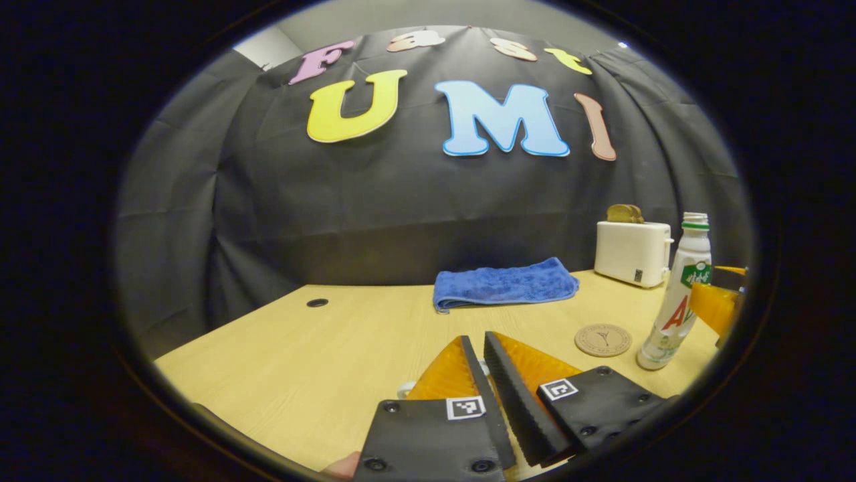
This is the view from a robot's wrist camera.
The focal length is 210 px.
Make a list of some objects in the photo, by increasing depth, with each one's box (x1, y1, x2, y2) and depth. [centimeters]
1. blue towel: [433, 257, 579, 313], 44.3 cm
2. blue letter M: [435, 81, 570, 157], 50.2 cm
3. yellow letter U: [307, 70, 407, 143], 52.6 cm

